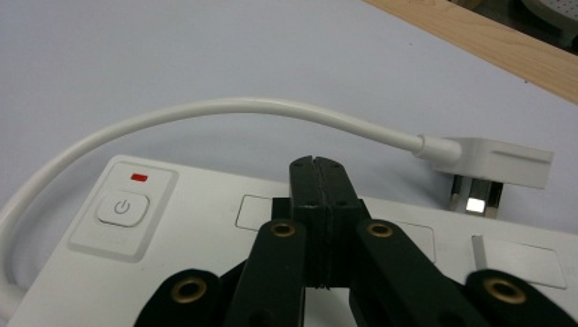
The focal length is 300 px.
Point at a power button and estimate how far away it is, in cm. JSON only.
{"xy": [123, 207], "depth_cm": 11.3}
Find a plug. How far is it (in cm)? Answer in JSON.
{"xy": [496, 162], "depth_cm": 11.7}
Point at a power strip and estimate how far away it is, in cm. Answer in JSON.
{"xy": [169, 218], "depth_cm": 11.2}
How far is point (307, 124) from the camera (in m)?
0.171
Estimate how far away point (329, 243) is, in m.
0.079
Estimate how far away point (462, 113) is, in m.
0.177
